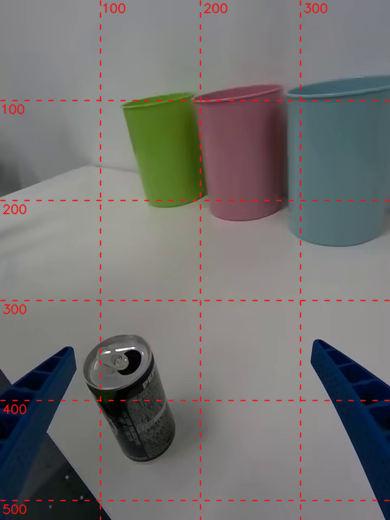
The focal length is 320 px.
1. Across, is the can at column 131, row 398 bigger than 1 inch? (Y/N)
Y
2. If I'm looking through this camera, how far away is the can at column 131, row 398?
9.1 inches
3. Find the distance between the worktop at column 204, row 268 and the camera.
20.1 inches
